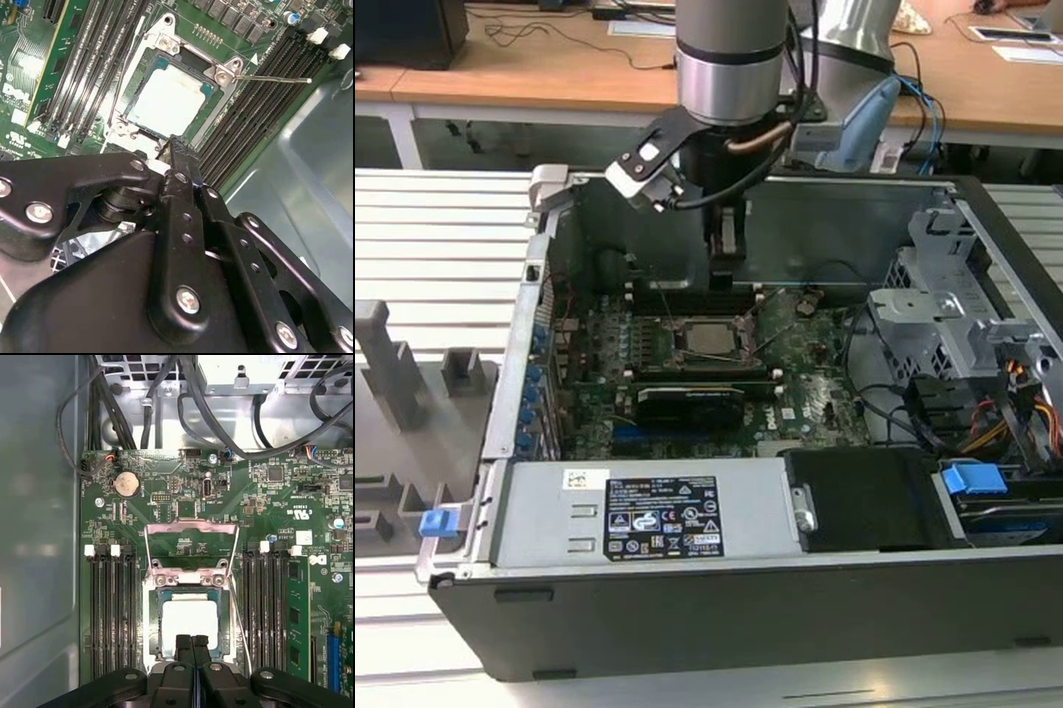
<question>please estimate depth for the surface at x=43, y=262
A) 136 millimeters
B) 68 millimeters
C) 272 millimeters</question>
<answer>B) 68 millimeters</answer>
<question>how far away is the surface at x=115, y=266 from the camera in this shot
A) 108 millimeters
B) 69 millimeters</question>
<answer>B) 69 millimeters</answer>
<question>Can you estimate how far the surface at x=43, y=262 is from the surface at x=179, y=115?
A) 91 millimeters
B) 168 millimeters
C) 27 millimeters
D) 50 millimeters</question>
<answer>B) 168 millimeters</answer>
